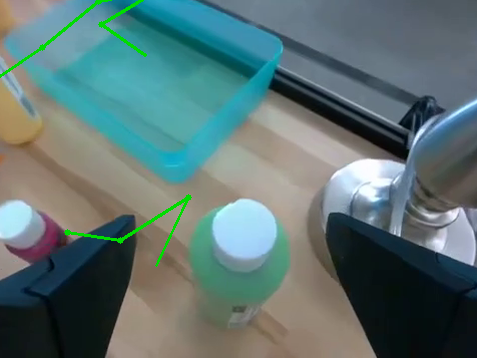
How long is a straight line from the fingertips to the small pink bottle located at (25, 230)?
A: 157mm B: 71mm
A

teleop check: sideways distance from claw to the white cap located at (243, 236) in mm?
Right by 4mm

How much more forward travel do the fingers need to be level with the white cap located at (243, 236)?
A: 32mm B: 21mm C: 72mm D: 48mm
B

